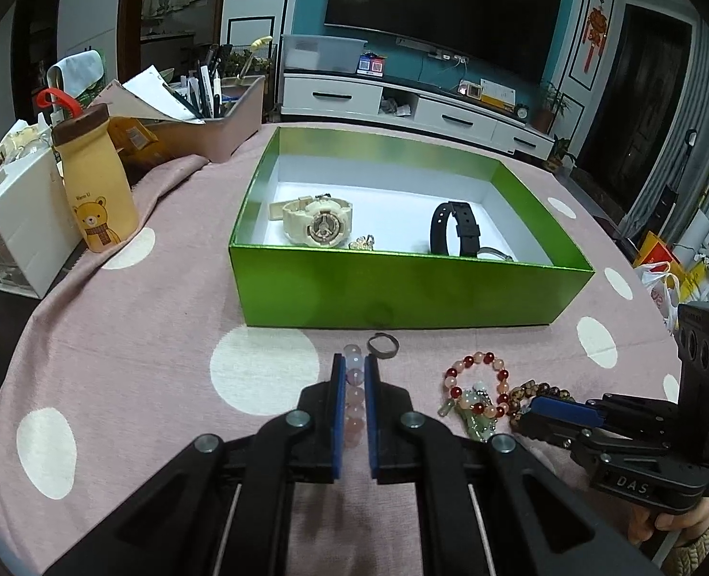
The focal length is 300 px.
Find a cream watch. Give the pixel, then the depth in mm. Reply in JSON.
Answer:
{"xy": [317, 221], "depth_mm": 234}

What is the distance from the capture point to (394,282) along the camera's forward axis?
171 millimetres

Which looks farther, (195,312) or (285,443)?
(195,312)

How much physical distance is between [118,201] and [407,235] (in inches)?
11.60

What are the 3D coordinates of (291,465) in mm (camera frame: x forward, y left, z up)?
(65, 16, -46)

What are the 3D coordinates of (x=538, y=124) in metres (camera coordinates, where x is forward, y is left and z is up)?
(1.764, -1.486, 1.315)

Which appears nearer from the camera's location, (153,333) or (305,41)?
(153,333)

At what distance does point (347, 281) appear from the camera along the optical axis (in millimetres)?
168

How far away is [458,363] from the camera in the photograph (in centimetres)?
19.3

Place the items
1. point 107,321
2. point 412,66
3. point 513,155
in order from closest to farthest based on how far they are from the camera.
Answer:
point 107,321 < point 412,66 < point 513,155

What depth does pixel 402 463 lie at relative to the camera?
0.216ft

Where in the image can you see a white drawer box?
(13,223)

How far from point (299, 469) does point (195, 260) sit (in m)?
0.21

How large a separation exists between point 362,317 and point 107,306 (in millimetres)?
209

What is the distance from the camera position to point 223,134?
12.85 inches

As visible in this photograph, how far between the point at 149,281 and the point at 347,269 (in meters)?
0.17

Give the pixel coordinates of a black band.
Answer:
(454, 228)

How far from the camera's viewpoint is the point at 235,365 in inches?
6.84

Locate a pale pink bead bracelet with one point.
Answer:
[354, 391]

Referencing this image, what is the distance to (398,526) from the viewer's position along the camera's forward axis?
4.77 inches

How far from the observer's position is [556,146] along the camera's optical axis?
1.93m

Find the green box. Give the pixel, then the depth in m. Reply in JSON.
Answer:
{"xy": [401, 290], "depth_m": 0.178}

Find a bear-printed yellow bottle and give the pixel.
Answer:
(97, 190)
